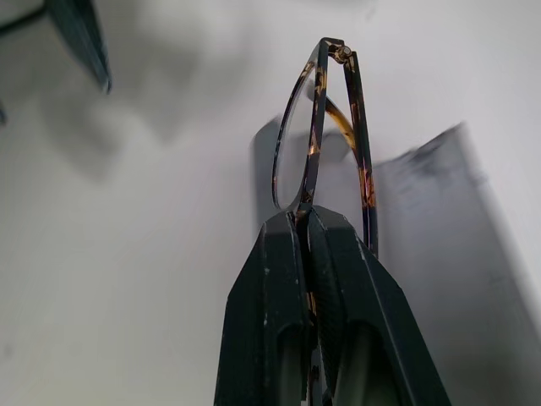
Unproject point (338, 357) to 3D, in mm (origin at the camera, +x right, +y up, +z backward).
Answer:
(14, -29, -62)

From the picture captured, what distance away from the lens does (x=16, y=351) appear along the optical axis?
13.8 centimetres

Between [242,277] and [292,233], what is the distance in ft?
0.054

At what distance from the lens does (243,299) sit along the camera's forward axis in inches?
2.53

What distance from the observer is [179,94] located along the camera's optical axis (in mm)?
212

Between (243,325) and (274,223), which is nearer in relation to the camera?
(243,325)

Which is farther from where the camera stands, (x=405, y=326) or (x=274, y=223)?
(x=274, y=223)

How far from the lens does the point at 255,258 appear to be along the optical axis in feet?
0.238

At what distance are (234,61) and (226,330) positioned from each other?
21.2 centimetres

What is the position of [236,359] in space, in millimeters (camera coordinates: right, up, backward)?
(-5, -27, -56)

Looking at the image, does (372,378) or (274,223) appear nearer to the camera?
(372,378)

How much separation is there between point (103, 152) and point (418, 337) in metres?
0.182

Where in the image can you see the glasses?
(315, 135)

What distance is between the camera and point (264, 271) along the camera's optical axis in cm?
6.7

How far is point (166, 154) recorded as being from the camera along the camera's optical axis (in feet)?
0.630

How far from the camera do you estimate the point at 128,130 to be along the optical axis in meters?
0.195

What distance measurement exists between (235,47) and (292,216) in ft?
0.623

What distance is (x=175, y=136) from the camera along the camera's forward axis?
19.8cm
